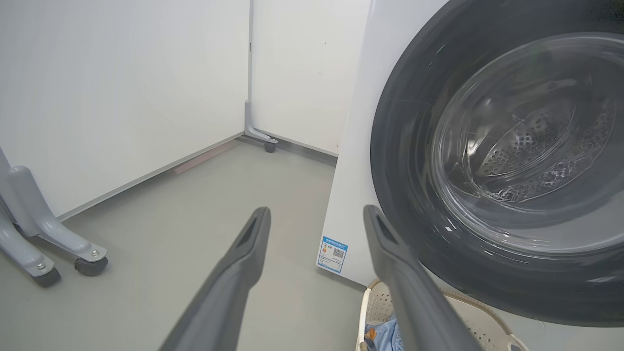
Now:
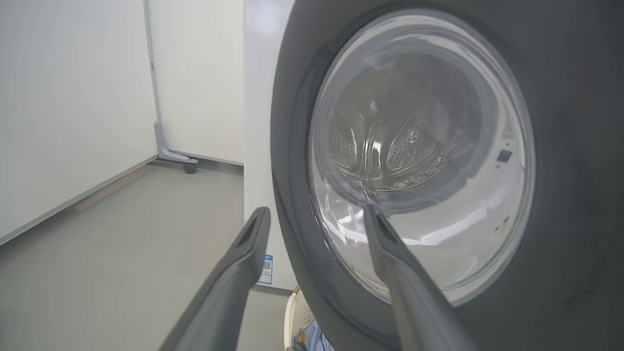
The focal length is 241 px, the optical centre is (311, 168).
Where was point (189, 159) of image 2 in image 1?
[270, 138]
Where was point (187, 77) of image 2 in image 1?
[279, 61]
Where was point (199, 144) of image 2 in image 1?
[281, 126]
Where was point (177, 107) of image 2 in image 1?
[266, 89]
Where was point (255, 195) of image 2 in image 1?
[346, 187]
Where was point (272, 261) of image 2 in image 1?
[346, 251]
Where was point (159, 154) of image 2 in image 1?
[245, 131]
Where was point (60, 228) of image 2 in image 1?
[163, 185]
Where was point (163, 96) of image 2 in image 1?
[255, 78]
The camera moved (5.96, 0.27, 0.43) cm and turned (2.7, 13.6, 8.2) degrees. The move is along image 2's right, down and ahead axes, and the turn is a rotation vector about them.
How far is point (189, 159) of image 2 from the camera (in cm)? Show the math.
In image 1: (270, 138)
Lens distortion: small
With the camera's turn undone = (270, 138) rotated by (-2.7, -13.6, -8.2) degrees = (205, 159)
Disparity in x = 205 − 189 = 16 px
Pixels from centre = 205 − 311 = -106 px
Depth = (focal length × move right − pixels from centre × move ahead) ÷ disparity = (241 × 5.96 − (-106) × 0.43) ÷ 16 = (1436.36 − (-45.58)) ÷ 16 = 1481.94 ÷ 16 = 92.6 cm
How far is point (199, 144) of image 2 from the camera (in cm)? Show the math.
In image 1: (281, 126)
Lens distortion: small
With the camera's turn undone = (281, 126) rotated by (-2.7, -13.6, -8.2) degrees = (215, 145)
Disparity in x = 215 − 199 = 16 px
Pixels from centre = 215 − 311 = -96 px
Depth = (focal length × move right − pixels from centre × move ahead) ÷ disparity = (241 × 5.96 − (-96) × 0.43) ÷ 16 = (1436.36 − (-41.28)) ÷ 16 = 1477.64 ÷ 16 = 92.4 cm
